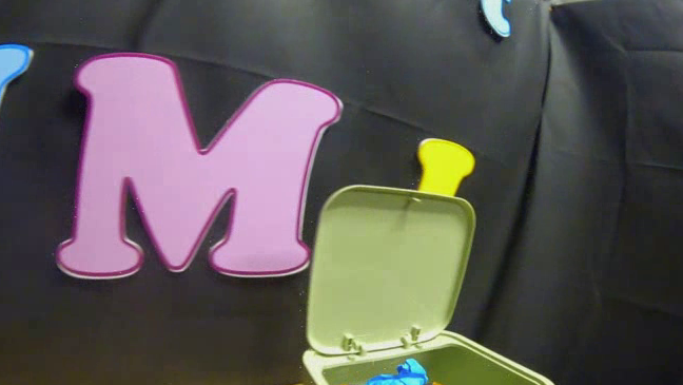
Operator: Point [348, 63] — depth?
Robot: 18.5 in
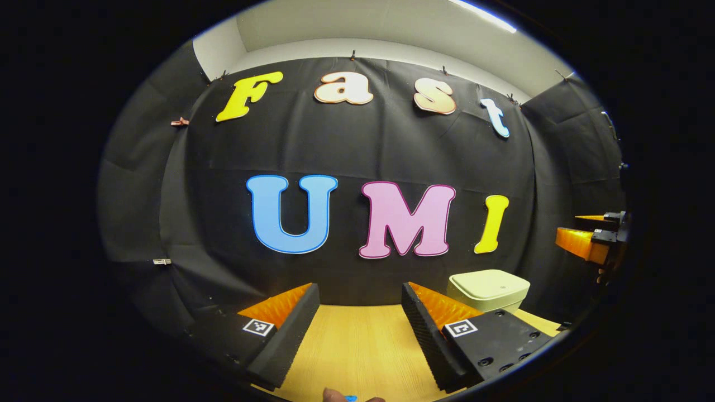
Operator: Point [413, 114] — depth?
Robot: 23.4 in
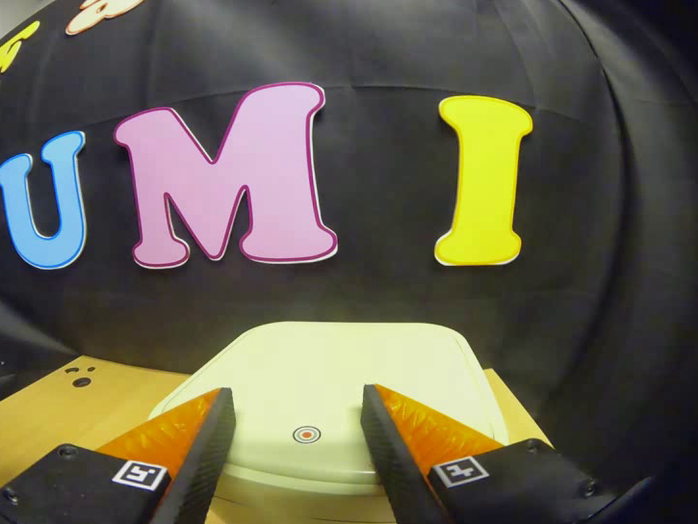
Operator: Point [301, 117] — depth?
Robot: 14.9 in
